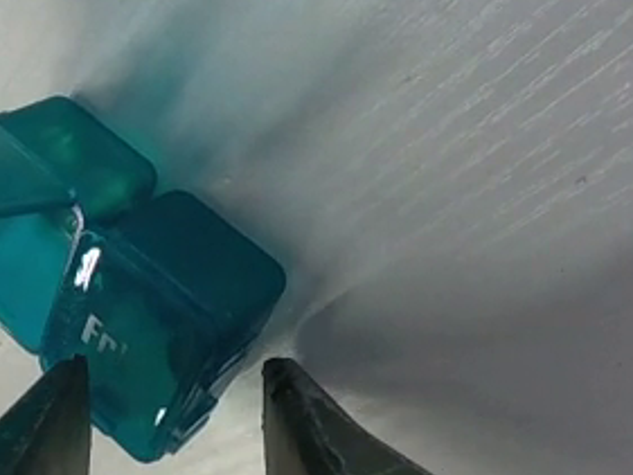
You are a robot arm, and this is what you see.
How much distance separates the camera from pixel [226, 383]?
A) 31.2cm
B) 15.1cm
B
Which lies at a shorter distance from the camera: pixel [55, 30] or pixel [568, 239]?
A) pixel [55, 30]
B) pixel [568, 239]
B
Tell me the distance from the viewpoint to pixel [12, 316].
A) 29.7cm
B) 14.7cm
B
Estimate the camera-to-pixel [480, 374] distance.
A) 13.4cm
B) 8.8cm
A
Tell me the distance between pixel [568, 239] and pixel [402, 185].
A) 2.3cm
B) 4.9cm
A
